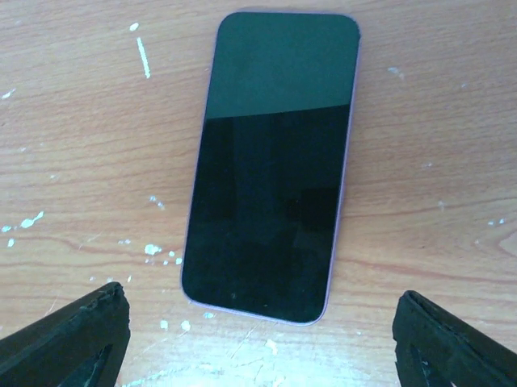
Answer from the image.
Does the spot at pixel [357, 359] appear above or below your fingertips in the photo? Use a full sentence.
The spot at pixel [357, 359] appears below the fingertips in the photo.
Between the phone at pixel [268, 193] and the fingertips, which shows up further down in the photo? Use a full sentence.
In the photo, the fingertips appear further down.
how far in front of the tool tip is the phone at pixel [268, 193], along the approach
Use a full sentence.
Along the tool axis, the phone at pixel [268, 193] sits beyond the tool tip by 6.3 cm.
